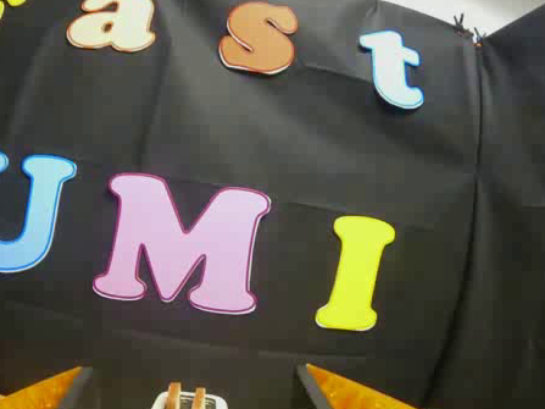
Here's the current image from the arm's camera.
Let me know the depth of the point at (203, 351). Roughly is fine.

30 in

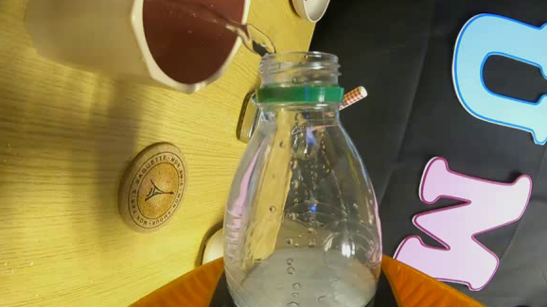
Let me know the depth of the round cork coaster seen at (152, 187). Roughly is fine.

10 in

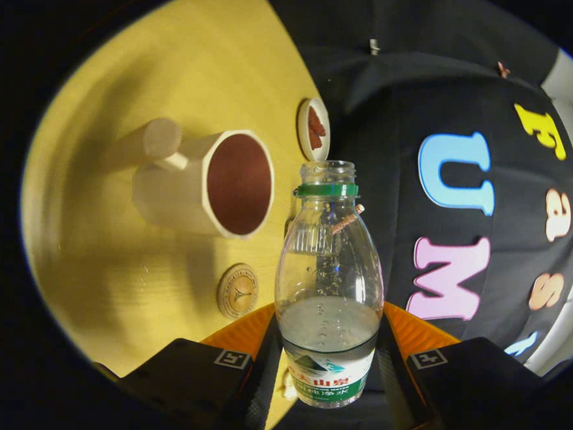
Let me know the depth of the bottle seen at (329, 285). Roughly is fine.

4 in

